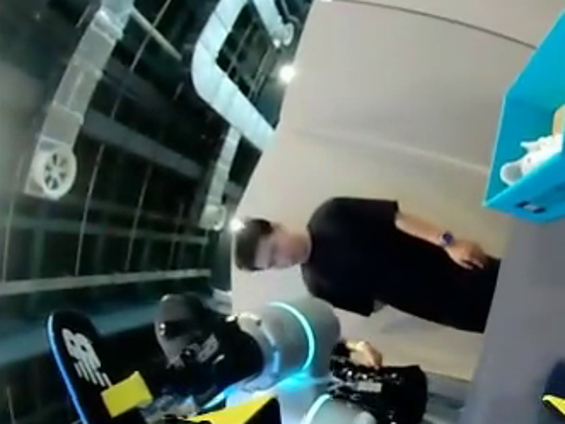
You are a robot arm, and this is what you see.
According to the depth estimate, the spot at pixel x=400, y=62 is 1.81 m from the camera.
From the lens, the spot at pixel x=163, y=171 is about 5.97 m away.
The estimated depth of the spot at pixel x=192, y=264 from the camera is 6.93 m.
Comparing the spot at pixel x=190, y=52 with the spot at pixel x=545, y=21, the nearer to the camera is the spot at pixel x=545, y=21.
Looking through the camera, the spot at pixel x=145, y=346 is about 6.09 m away.
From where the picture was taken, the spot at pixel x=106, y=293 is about 5.43 m away.
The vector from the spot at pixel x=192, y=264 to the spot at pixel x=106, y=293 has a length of 1.94 m.
